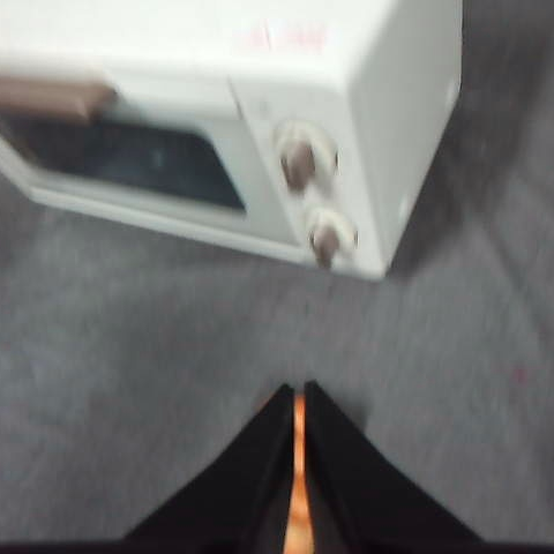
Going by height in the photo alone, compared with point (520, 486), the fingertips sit higher.
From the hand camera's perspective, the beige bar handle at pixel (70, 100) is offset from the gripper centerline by 5.7 cm up.
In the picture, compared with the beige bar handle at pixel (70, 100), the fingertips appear lower.
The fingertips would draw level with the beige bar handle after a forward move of 20.3 cm.
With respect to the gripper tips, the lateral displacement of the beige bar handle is 12.6 cm to the left.
